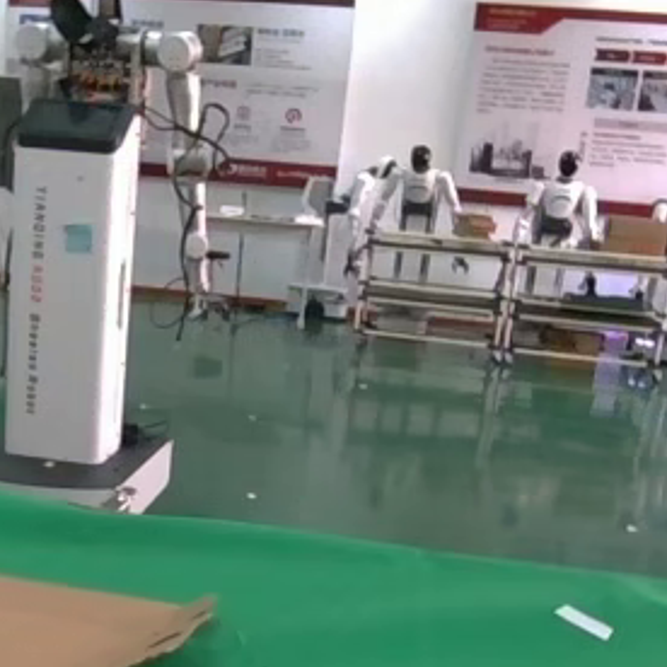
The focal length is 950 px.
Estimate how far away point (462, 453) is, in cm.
405.2
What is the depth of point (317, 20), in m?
6.164
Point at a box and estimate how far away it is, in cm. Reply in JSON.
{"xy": [627, 233], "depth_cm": 580.0}
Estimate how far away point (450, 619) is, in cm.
66.0
